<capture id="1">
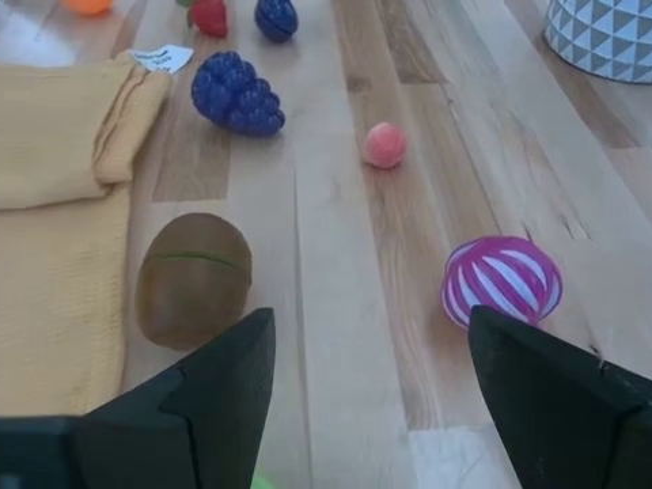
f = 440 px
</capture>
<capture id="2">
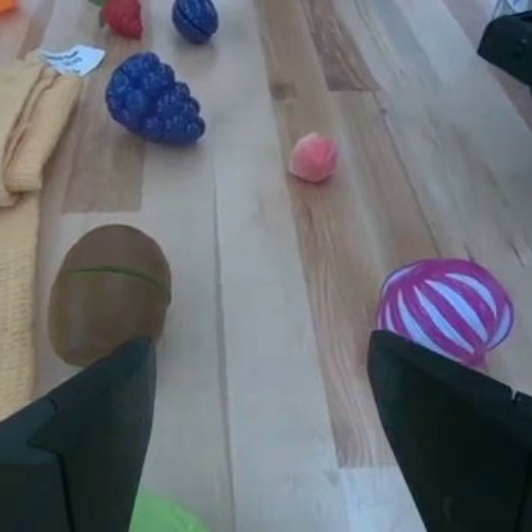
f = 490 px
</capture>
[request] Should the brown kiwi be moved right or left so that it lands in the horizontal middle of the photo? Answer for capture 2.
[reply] right
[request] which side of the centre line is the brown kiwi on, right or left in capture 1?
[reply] left
